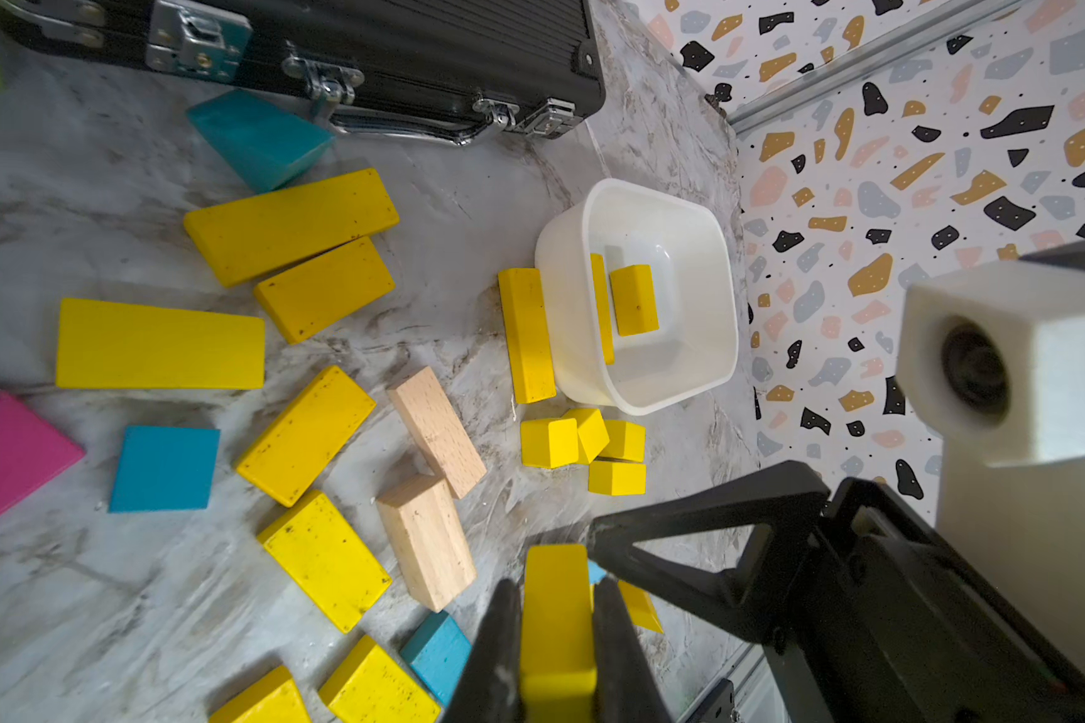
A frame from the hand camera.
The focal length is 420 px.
Compute the depth of the white bin located at column 630, row 224 in camera coordinates. (Unit: inches) Tell me briefly. -> Somewhere near 16.0 inches.
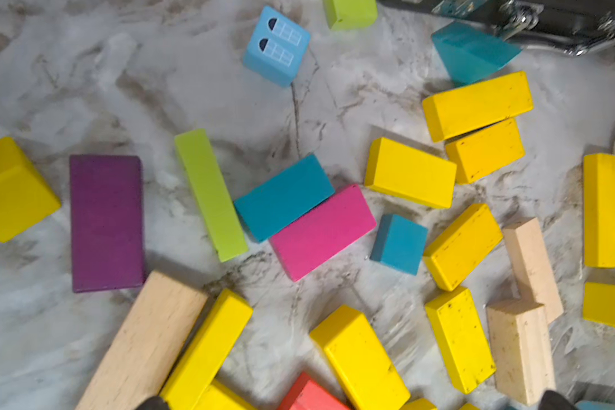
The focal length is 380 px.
Compute the depth of the light-blue cube located at column 275, row 47 in camera coordinates. (Unit: inches) Tell me briefly. -> Somewhere near 8.1 inches.
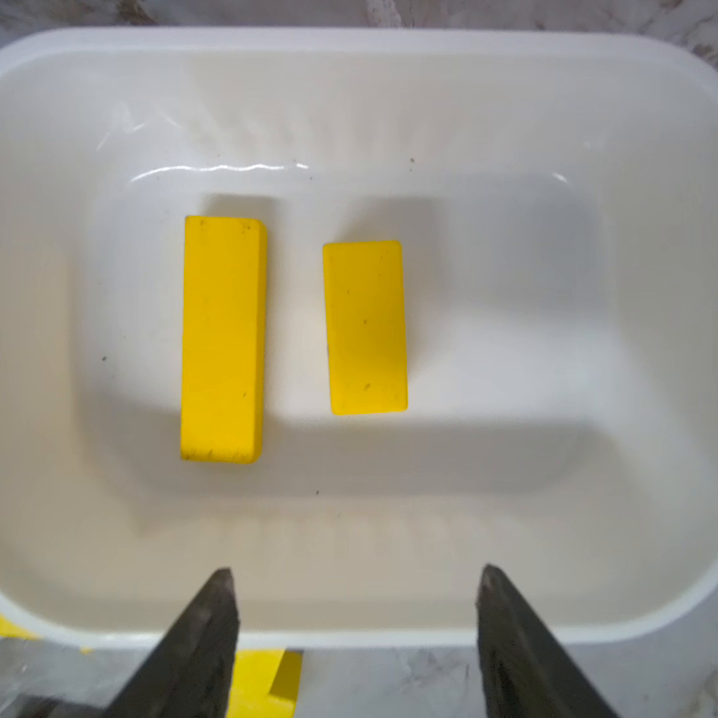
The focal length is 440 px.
Compute the depth of the yellow block located at column 226, row 242 in camera coordinates. (Unit: inches) Tell me briefly. -> Somewhere near 6.6 inches.
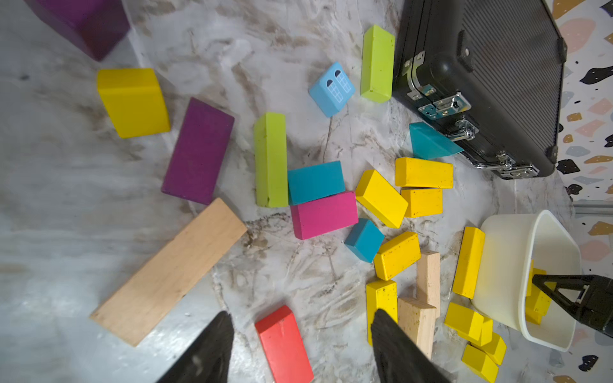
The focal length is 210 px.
Compute the depth of the pink block located at column 322, row 216 in camera coordinates. (Unit: inches) Tell me briefly. -> Somewhere near 7.1 inches.
